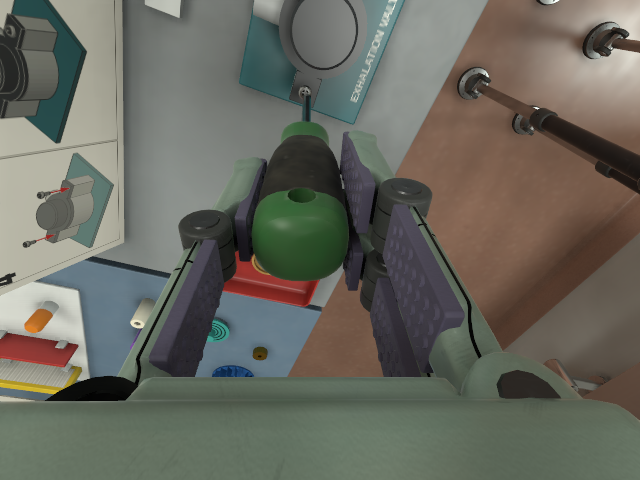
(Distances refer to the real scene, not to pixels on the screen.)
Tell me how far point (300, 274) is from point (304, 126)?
9.1 centimetres

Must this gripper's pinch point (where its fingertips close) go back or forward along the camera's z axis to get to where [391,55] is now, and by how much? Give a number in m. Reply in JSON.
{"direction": "forward", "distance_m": 0.172}

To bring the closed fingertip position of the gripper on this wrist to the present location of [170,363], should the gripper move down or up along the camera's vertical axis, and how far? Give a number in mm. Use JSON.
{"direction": "down", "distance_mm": 40}

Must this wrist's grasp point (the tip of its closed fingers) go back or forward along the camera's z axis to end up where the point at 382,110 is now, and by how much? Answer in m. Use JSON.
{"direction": "forward", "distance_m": 0.201}

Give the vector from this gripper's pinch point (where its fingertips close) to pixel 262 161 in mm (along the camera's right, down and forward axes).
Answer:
(-17, -16, 5)

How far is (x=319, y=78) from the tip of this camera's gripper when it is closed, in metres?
0.18

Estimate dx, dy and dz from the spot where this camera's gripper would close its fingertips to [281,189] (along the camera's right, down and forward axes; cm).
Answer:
(-0.6, 0.0, -2.4)

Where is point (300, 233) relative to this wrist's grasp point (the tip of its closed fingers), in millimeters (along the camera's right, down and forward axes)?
(1, 15, -34)

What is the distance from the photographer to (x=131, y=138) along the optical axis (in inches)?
13.46

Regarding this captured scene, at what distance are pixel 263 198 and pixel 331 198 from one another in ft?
0.07

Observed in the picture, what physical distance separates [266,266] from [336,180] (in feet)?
0.13

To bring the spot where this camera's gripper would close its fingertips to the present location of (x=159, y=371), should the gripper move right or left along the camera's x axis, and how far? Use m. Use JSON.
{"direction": "left", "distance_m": 0.023}

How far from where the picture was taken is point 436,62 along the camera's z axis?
30.5cm

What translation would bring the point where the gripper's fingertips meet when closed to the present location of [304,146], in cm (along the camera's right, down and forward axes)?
(0.0, -2.3, 0.6)

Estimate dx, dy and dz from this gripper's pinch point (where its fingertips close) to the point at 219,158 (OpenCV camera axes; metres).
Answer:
(-0.104, -0.074, 0.228)

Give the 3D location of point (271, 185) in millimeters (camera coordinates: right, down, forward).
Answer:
(-17, -19, 110)

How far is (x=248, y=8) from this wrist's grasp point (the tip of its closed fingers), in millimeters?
241

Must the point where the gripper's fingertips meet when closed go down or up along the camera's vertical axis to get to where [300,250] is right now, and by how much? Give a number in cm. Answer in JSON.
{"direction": "down", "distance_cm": 2.0}

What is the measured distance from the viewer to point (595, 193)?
1.32 metres

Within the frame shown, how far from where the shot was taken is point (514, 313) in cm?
173.9
